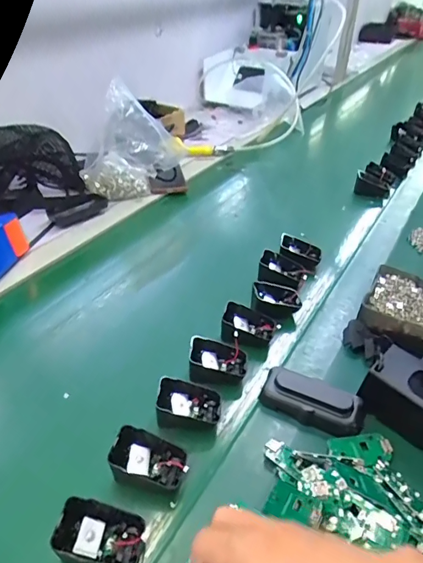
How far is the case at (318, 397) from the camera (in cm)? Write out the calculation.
Edges: (264, 382), (363, 423)
True size ≈ 11.5 cm
Size in pixels = √((363 - 264)² + (423 - 382)²) = 107 px
Focal length ≈ 440 px
Depth = focal length × true size / size in pixels = 440 × 11.5 / 107 = 47.3 cm
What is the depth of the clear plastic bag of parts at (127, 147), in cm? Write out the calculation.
Edges: (117, 77), (117, 200)
True size ≈ 24.0 cm
Size in pixels = 200 - 77 = 123 px
Depth = focal length × true size / size in pixels = 440 × 24.0 / 123 = 85.9 cm
